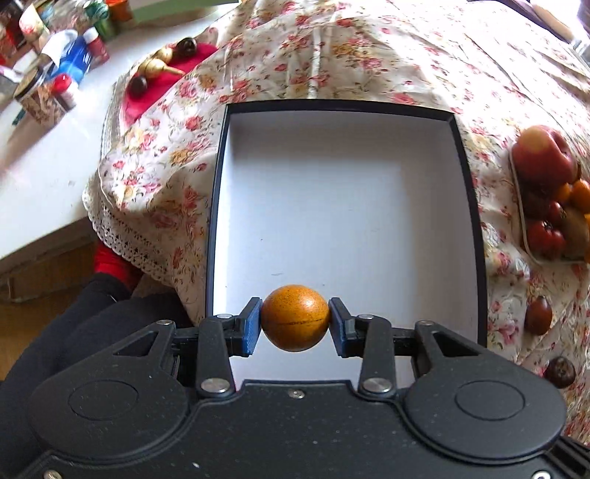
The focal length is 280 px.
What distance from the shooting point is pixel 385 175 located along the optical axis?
0.786 feet

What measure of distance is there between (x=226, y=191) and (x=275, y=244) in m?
0.062

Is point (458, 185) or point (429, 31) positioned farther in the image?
point (429, 31)

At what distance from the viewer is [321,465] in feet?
0.125

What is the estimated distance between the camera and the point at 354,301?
21.6cm

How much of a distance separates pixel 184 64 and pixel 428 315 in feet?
1.716

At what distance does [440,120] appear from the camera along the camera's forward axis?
0.219 metres

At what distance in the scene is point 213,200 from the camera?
195 millimetres

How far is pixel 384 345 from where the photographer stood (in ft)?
0.255

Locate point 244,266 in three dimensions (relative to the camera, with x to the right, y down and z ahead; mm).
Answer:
(-44, 21, 224)

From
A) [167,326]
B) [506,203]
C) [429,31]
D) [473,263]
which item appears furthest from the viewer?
[429,31]

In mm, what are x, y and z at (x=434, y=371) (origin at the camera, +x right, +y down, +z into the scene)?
(36, 35, 61)

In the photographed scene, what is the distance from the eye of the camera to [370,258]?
22.4 cm

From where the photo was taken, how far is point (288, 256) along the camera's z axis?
226 mm

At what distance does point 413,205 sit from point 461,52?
1.003 feet

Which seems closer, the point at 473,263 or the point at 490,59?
the point at 473,263

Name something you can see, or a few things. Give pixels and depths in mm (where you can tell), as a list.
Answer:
- flowered cloth (332, 55): 294 mm
- fruit tray (544, 239)
- white box (342, 206): 234 mm
- orange ball-shaped fruit (295, 322): 117 mm

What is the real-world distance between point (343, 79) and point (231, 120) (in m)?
0.152
